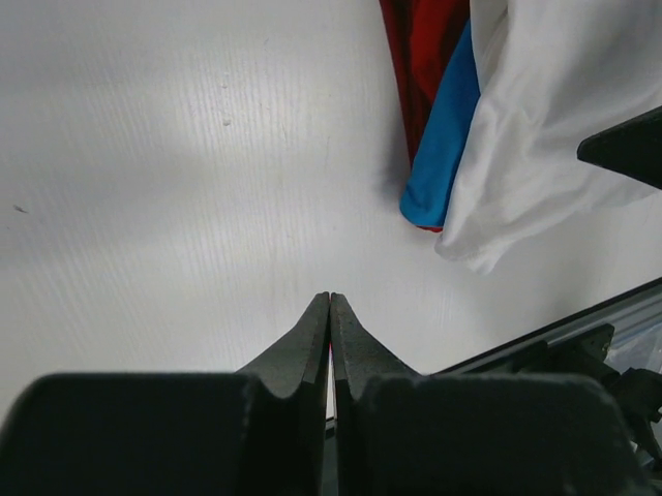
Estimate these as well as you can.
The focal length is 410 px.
If you measured from the camera, would the surface at (551, 40) or the surface at (357, 82) be closer?
Answer: the surface at (551, 40)
which is deeper the surface at (230, 364) or the surface at (355, 20)
Answer: the surface at (230, 364)
How far from the camera would you say the surface at (391, 242) is? Answer in centimeters.
Answer: 36.1 cm
Depth estimate for the surface at (416, 211), please. Answer in centimeters.
Answer: 31.8 cm
Say the depth of the surface at (539, 97). Answer in centimeters.
Answer: 25.3 cm
